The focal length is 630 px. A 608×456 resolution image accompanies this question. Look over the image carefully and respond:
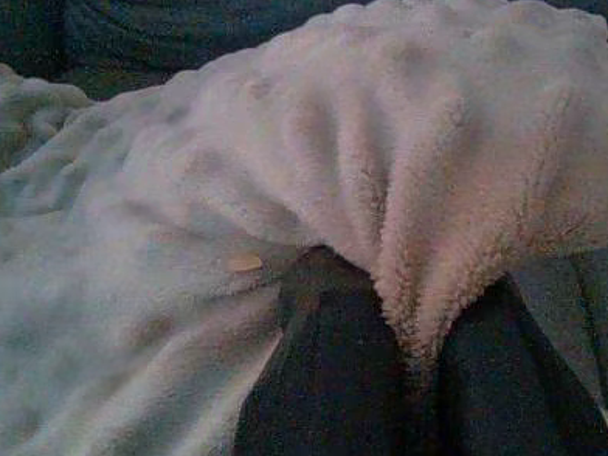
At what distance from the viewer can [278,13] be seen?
25.10 inches

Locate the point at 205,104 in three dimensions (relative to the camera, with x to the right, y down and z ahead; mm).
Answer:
(-22, -27, 139)

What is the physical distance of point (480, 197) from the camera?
0.075 meters

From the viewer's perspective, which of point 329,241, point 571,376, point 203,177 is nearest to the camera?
point 571,376

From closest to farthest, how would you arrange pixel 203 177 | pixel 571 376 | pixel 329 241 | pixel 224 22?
1. pixel 571 376
2. pixel 329 241
3. pixel 203 177
4. pixel 224 22

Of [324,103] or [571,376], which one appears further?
[324,103]

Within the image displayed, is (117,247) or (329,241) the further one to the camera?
(117,247)

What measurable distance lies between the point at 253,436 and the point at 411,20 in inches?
3.54

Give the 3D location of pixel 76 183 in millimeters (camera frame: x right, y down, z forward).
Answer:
(-59, -12, 167)

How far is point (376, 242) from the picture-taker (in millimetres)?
79

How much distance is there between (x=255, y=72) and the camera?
0.130 metres

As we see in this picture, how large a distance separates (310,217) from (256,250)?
0.019m

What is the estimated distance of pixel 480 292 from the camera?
0.071 meters

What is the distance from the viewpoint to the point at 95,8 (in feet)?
2.263

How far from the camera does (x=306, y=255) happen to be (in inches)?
3.72

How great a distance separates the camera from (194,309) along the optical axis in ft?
0.358

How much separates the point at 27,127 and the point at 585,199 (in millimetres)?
183

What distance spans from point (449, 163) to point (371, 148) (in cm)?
1.3

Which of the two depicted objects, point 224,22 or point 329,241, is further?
point 224,22

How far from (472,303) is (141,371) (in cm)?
6.1

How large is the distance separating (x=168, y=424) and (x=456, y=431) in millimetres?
50

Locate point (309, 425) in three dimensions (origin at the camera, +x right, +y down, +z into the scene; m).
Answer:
(0.001, 0.019, 0.062)

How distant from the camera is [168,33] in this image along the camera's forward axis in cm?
66.6
